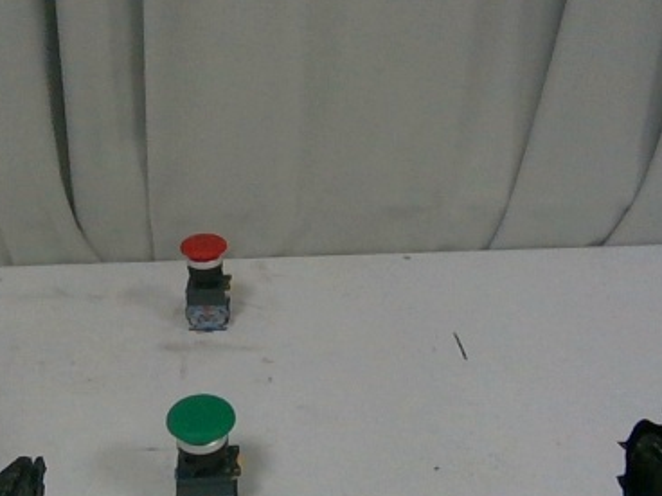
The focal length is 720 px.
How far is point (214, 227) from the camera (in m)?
0.685
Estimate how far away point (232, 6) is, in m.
0.558
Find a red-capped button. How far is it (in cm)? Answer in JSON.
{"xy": [200, 247], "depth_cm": 57.7}
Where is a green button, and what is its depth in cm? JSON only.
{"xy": [200, 417], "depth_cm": 39.4}
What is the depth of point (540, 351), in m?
0.567
